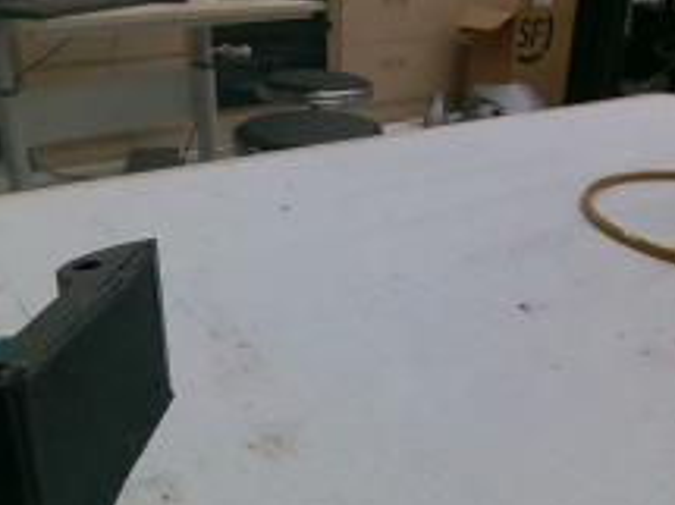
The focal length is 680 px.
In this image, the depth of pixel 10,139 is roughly 6 feet.
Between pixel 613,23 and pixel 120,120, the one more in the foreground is pixel 120,120.
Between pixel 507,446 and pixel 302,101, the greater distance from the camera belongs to pixel 302,101.
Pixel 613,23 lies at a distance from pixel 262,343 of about 9 feet.
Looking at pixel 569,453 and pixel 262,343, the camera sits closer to pixel 569,453.
